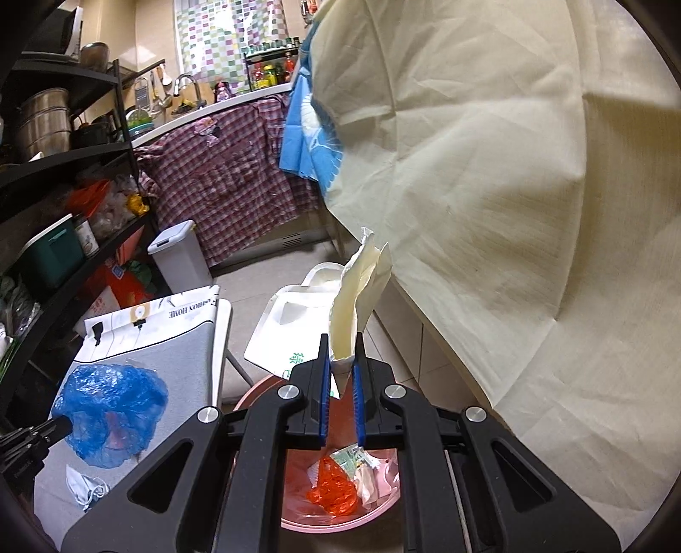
Q1. At what distance from the camera does the limp paper bag near (356, 298) appear?
Options: 11.5 cm | 19.9 cm
A1. 11.5 cm

Q2. At what distance from the camera does the spot at (136, 244) appear?
Options: 91.7 cm | 59.9 cm
A2. 91.7 cm

Q3. At what distance from the camera does the spot at (452, 437) appear?
Options: 12.5 cm | 6.1 cm
A3. 6.1 cm

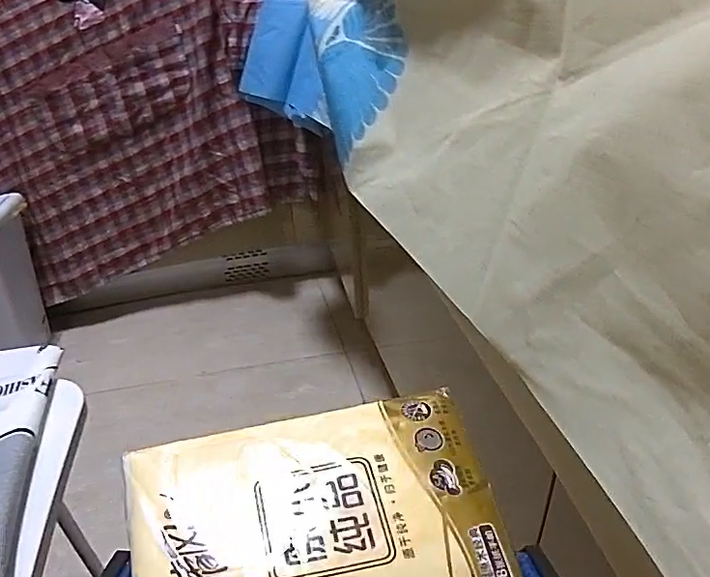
Q4. At what distance from the camera does the yellow tissue pack near (316, 533) appear?
Options: 19.1 cm | 9.9 cm
A4. 9.9 cm

Q5. At what distance from the camera does the spot at (501, 413) appear?
Options: 76.5 cm | 42.0 cm
A5. 42.0 cm

Q6. At what distance from the camera does the spot at (24, 483) appear?
Options: 32.9 cm | 117.1 cm | 50.3 cm | 76.7 cm
A6. 32.9 cm

